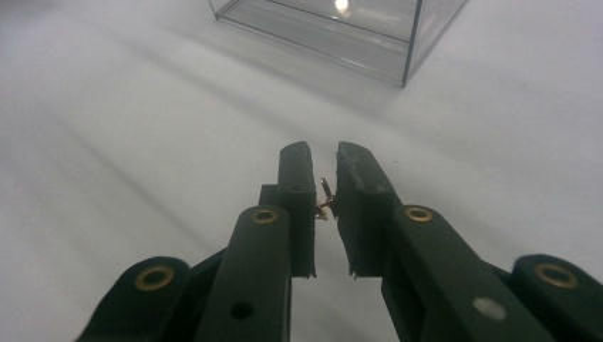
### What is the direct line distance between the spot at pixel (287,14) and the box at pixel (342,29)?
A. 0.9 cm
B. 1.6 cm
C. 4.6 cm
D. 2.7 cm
C

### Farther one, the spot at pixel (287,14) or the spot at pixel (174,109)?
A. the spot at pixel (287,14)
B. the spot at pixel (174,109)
A

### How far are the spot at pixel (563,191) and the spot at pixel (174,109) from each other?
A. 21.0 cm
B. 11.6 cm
A

